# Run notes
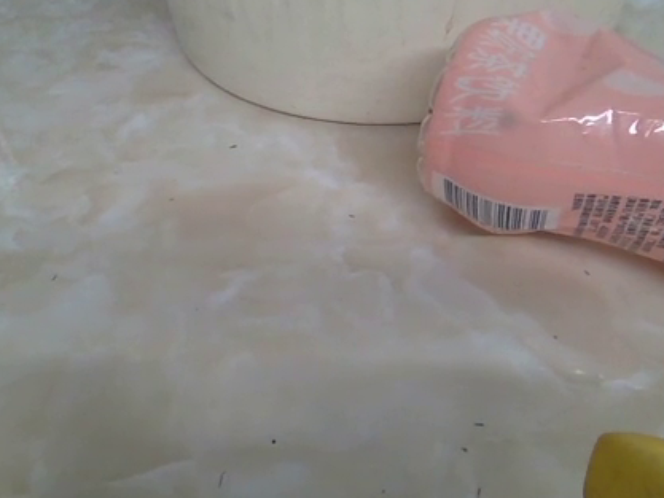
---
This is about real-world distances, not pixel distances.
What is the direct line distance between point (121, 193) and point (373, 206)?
9.7cm
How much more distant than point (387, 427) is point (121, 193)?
6.6cm
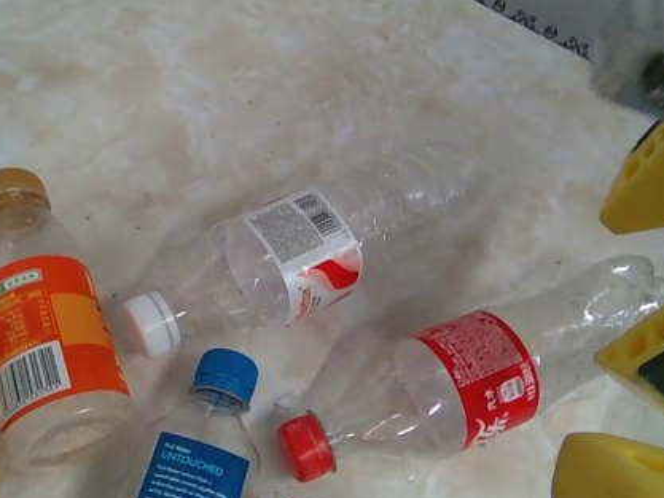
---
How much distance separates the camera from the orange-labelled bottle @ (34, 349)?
26.0cm
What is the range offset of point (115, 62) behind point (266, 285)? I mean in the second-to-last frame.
9.8cm
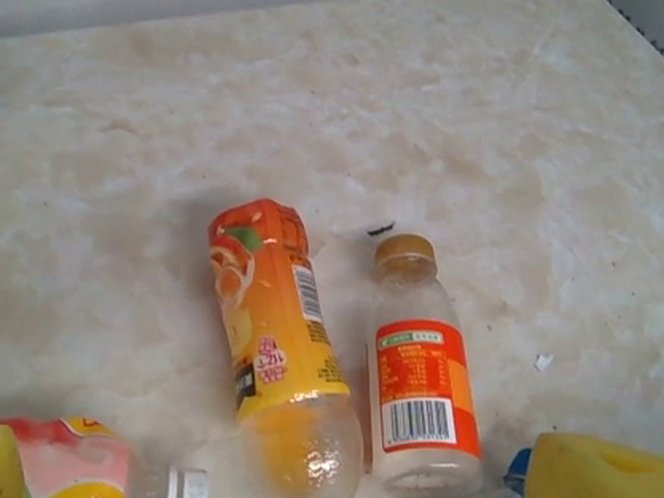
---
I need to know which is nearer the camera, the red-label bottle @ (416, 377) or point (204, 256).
The red-label bottle @ (416, 377)
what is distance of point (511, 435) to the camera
40.9cm
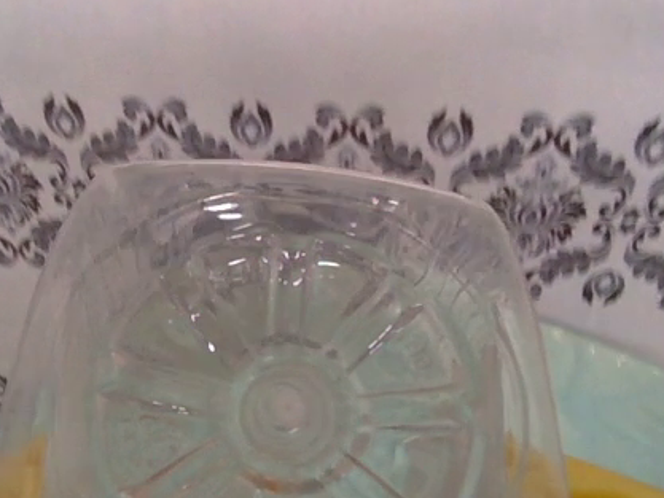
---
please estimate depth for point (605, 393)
21.2cm
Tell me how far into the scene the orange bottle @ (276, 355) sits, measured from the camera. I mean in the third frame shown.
32.8cm
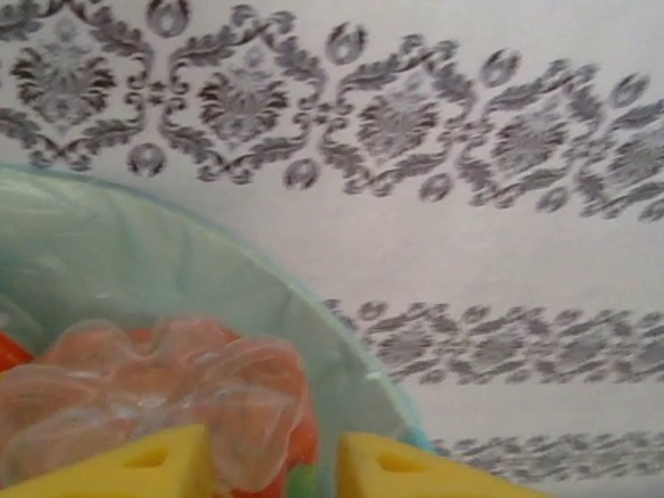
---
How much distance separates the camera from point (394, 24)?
20.8cm
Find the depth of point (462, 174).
26.4cm
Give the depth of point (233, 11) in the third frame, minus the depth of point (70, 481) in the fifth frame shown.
48.8cm
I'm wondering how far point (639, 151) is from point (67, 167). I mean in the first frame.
20.4cm
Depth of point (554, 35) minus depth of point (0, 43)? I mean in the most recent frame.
5.0cm
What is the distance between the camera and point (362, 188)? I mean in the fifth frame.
25.6cm
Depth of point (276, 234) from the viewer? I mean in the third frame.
36.3cm
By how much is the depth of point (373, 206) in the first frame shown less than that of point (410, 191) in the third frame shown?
27.1cm
